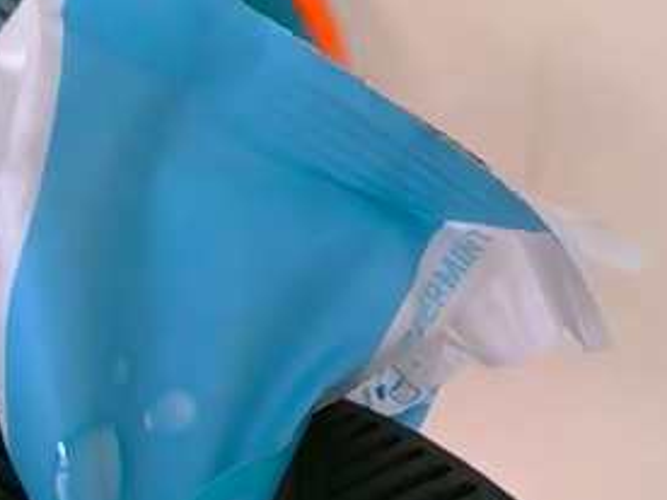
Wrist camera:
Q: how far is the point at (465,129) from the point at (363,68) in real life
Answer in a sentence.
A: Measured in 3D, the distance from the point at (363,68) to the point at (465,129) is 49 millimetres.
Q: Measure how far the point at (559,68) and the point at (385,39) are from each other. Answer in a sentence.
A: From the point at (559,68) to the point at (385,39) it is 82 millimetres.
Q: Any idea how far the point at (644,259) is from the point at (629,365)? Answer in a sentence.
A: The distance separating the point at (644,259) and the point at (629,365) is roughly 46 millimetres.
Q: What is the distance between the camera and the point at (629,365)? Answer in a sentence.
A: The point at (629,365) sits 411 millimetres from the camera.
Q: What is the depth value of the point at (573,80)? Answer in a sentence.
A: Along the camera's viewing axis, the point at (573,80) is 415 millimetres out.
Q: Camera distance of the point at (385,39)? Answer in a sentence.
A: Seen from the camera, the point at (385,39) lies at a depth of 379 millimetres.
